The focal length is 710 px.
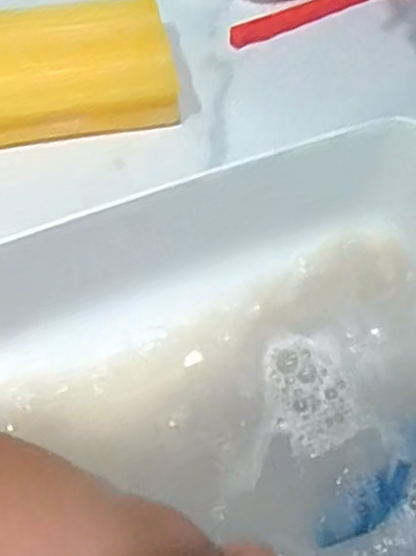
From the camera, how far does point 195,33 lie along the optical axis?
0.41 meters

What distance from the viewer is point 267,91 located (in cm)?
38.2

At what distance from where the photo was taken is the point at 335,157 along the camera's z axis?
1.234 feet

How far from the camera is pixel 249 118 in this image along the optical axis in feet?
1.22

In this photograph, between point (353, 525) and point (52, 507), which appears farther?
point (353, 525)

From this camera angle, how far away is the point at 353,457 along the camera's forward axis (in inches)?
13.78

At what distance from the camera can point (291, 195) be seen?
0.38m

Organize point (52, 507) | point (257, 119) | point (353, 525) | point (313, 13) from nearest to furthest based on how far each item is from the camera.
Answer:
point (52, 507), point (353, 525), point (257, 119), point (313, 13)

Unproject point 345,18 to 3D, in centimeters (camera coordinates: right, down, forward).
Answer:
(8.0, -15.0, 41.6)

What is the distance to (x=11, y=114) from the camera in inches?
13.35

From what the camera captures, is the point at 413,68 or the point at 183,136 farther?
the point at 413,68

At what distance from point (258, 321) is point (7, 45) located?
18.8 centimetres

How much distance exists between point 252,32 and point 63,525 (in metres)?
0.29

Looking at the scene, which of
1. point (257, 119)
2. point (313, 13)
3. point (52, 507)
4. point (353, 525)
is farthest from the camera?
point (313, 13)

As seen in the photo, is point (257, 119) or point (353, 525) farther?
point (257, 119)

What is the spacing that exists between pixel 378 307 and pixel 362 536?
0.12m

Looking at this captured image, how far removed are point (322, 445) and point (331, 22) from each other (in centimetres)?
23.8

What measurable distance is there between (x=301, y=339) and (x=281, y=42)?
0.17 meters

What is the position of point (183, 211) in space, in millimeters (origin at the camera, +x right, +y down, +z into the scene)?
(-12, -33, 359)

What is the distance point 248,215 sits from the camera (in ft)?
1.24

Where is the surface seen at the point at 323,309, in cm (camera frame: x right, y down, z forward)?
(6.4, 1.8, 38.8)

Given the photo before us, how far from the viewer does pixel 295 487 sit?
0.34 meters

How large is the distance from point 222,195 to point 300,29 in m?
0.12
